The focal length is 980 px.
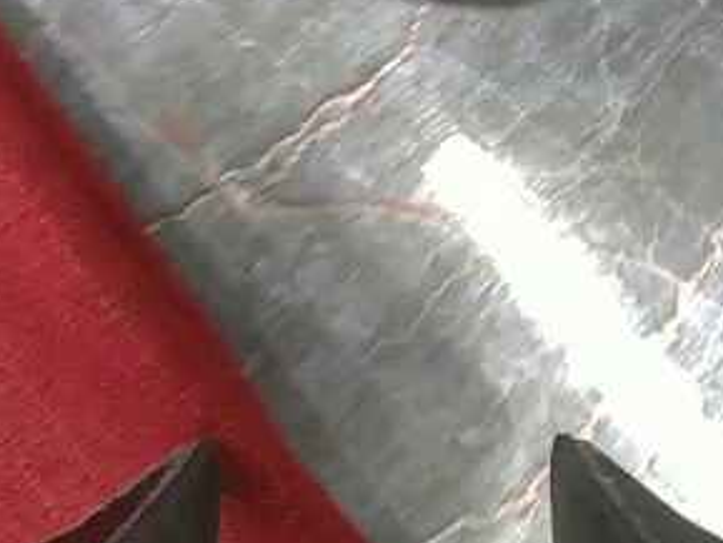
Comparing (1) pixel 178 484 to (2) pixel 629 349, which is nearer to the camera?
(1) pixel 178 484

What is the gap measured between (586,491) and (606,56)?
0.255 ft

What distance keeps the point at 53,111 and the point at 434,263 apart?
0.066 m

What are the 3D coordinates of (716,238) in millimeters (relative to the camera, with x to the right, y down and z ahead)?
(62, -6, 170)

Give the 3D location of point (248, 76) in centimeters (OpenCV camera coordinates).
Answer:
(-1.8, -3.2, 16.5)

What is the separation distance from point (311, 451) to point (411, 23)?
0.074 meters

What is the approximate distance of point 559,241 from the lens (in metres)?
0.169

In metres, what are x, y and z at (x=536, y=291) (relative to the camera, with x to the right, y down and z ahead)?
(0.030, 0.004, 0.169)

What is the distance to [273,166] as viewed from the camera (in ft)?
0.544

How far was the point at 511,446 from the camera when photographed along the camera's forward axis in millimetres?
171

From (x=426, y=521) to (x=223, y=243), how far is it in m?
0.060

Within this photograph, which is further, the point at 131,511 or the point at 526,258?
the point at 526,258

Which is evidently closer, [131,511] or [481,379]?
[131,511]

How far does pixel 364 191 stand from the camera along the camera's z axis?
0.547ft

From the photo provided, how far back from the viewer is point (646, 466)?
6.77 inches

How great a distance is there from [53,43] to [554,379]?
100mm

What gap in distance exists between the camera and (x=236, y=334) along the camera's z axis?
16.7 centimetres

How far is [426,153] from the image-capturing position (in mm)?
167

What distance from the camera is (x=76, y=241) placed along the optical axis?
15.7 centimetres

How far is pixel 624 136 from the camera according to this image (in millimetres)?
168
